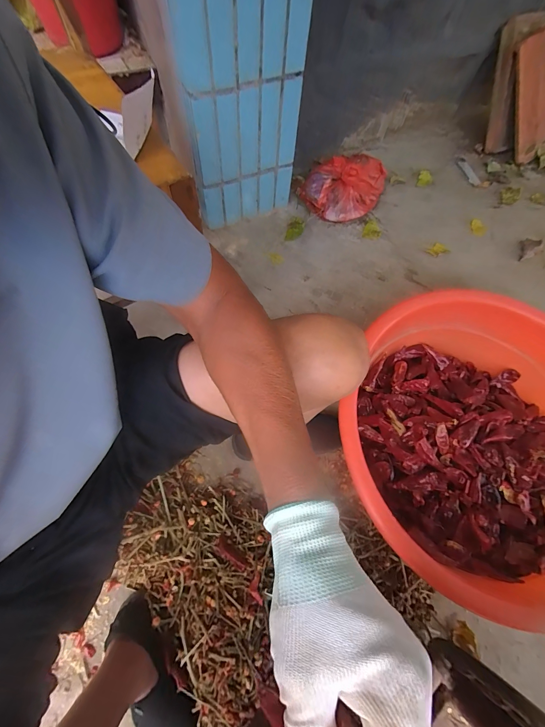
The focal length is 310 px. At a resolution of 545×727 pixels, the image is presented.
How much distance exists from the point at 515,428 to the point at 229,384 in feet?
2.076

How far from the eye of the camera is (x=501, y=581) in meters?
0.515

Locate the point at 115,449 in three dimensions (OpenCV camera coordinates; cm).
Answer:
(-18.8, 10.3, 36.5)

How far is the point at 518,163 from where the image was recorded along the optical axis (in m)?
1.014

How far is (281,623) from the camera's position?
15.7 cm

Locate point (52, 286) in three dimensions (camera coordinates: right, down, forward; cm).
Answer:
(-14.6, -5.1, 20.3)

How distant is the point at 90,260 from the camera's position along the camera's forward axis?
0.660ft

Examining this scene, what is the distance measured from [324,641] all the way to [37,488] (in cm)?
26.9

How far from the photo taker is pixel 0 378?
0.702ft

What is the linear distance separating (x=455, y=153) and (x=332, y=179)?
47.3 cm

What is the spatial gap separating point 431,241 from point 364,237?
0.207 metres

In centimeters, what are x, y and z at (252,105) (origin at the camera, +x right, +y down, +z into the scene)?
(-4.5, -57.3, 68.4)

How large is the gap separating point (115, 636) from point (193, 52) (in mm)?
1077

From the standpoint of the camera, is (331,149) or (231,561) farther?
(331,149)

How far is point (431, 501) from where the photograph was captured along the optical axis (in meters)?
0.552

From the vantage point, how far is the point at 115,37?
800 mm

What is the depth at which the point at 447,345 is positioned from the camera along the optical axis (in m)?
0.754

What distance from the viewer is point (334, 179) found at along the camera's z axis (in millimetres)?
912

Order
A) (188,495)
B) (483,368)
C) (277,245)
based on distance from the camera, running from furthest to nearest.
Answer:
(277,245) → (483,368) → (188,495)

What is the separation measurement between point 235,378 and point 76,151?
0.173m

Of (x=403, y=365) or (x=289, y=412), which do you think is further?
(x=403, y=365)

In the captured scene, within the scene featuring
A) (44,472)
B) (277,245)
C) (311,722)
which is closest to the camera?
(311,722)

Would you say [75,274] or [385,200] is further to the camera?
[385,200]
